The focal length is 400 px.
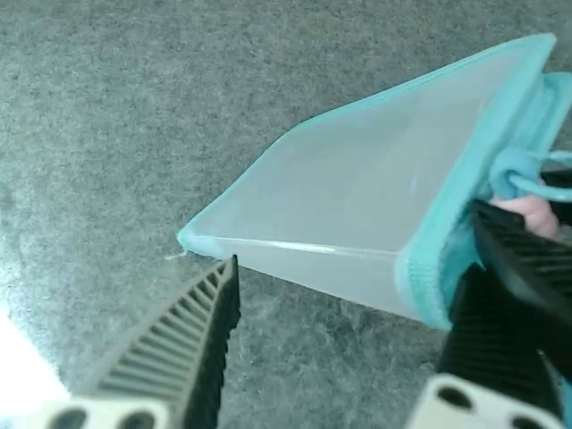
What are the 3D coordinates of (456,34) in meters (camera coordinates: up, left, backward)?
(0.152, -0.142, -0.336)

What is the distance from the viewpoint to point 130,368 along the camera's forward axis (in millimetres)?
85

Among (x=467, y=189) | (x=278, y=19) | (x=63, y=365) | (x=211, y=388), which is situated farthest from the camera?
(x=278, y=19)

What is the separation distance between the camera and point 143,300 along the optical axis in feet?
0.915

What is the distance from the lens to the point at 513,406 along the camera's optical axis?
0.070 meters

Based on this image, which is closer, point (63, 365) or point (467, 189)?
point (467, 189)

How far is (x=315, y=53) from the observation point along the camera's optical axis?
0.326m

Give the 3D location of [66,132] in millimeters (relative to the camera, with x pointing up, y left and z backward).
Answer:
(63, 162, -300)

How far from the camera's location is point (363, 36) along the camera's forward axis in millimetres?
332

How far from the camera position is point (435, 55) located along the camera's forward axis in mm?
331

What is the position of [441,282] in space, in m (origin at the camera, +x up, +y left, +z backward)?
(-0.017, -0.042, -0.108)

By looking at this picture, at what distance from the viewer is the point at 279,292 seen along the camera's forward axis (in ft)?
0.941

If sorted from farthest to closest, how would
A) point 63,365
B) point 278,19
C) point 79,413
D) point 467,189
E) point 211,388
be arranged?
point 278,19 > point 63,365 > point 467,189 > point 211,388 > point 79,413

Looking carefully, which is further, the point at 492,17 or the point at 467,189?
the point at 492,17

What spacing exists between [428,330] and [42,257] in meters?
0.275

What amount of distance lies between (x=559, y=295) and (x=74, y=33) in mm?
362

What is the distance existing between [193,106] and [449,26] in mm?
221

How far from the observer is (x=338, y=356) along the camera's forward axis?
0.282 m

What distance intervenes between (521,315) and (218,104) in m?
0.271

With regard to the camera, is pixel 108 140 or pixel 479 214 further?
pixel 108 140

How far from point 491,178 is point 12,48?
354 mm

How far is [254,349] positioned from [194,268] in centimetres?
7.0

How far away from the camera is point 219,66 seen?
0.319m
